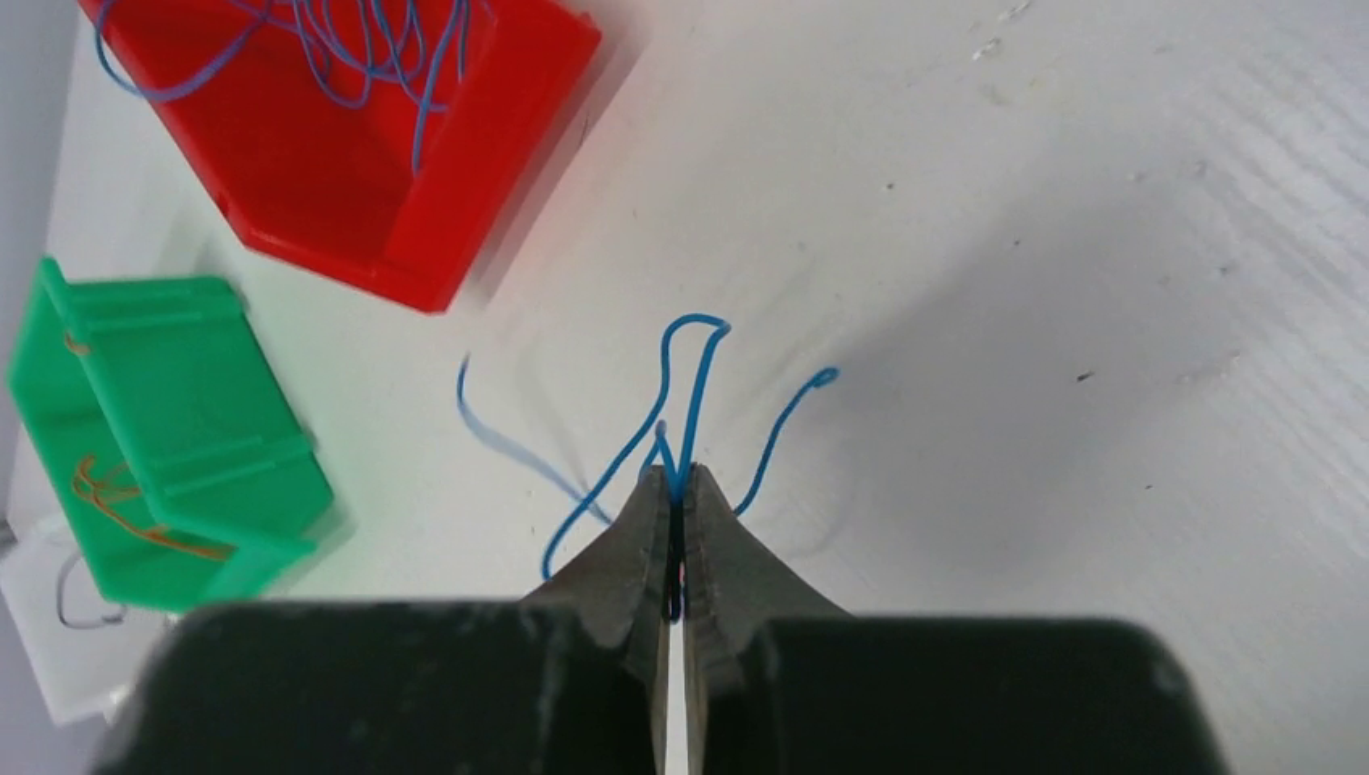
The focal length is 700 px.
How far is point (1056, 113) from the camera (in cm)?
16.7
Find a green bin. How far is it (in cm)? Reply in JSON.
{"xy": [173, 444], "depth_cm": 32.5}
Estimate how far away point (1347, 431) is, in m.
0.150
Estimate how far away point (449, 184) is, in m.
0.229
